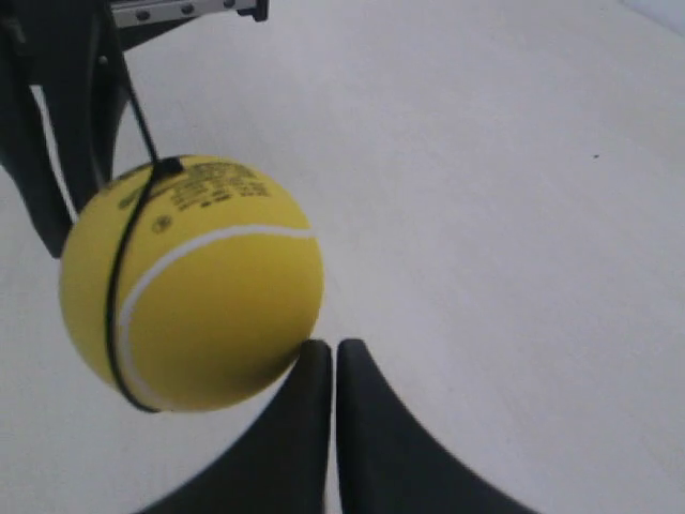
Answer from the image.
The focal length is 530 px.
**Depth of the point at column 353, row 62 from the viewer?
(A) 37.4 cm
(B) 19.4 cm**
A

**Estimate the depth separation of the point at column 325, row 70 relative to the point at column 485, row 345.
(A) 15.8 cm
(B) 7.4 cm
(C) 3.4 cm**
A

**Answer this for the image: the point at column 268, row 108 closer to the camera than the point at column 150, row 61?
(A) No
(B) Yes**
B

